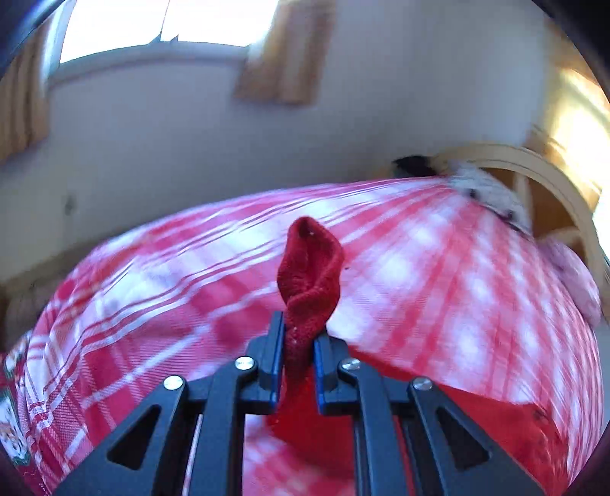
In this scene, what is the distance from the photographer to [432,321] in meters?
0.275

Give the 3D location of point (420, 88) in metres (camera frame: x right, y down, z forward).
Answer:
(0.959, -1.348, 1.268)

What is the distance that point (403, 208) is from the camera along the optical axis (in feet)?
1.733

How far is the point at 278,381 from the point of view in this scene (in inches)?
2.89

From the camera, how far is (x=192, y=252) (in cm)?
26.7

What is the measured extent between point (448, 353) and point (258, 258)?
0.275 meters

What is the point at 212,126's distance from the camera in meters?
0.894

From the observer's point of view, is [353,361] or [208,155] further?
[208,155]

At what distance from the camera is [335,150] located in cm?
141.4

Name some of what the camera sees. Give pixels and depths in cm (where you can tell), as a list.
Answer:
- red sweater (311,267)
- bed (439,274): 36.0 cm
- patterned pillow (484,190): 89.5 cm
- window (153,23)
- pink pillow (572,274)
- headboard (533,167)

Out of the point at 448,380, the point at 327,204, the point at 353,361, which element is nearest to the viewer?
the point at 353,361

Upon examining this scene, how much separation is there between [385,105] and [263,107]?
39.41 inches

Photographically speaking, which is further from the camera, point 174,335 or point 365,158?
point 365,158

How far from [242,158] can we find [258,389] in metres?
1.200

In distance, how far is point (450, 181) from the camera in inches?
39.63

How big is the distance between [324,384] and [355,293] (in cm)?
21.8

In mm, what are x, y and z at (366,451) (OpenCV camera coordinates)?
(17, 46, 40)

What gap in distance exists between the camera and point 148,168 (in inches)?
32.81
